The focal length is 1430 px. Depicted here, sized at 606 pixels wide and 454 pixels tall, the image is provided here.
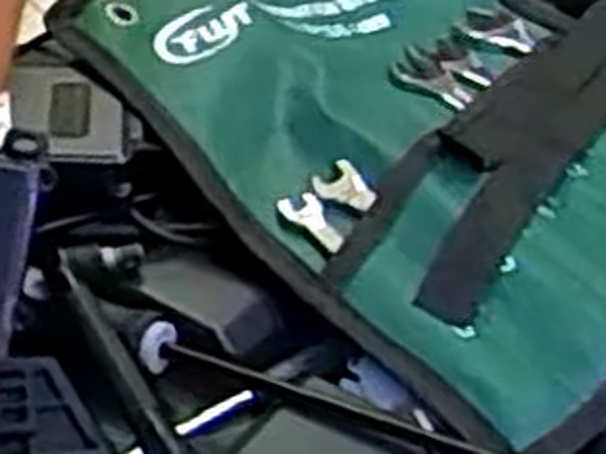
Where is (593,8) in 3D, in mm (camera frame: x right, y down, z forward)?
(120, -90, 587)

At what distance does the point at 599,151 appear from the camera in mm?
529

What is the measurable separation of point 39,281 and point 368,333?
0.11 meters

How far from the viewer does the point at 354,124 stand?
1.649 feet

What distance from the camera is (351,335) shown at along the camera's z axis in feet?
1.49

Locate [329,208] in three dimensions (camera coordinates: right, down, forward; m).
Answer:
(0.009, -0.006, 0.483)

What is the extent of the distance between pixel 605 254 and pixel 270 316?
0.11 metres

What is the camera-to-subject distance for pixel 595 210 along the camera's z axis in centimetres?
48.9

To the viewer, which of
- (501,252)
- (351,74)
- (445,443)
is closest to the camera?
(445,443)

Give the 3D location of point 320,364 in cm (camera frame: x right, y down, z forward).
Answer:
(0.5, 4.4, 45.7)

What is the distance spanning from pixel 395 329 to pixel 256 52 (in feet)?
0.41

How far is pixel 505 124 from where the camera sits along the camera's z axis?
0.53m

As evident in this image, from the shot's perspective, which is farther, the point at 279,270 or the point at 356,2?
the point at 356,2

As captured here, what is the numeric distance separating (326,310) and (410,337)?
0.098ft

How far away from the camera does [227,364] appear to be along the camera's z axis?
1.456 feet

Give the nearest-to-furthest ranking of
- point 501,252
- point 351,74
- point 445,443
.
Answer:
point 445,443 < point 501,252 < point 351,74

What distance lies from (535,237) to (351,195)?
0.06 metres

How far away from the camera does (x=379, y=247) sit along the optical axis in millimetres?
468

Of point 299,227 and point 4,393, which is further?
point 299,227

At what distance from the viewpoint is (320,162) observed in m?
0.49

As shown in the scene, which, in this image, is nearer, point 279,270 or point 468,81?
point 279,270

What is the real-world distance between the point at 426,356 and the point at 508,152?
0.334ft

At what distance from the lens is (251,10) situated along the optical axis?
52.9 centimetres
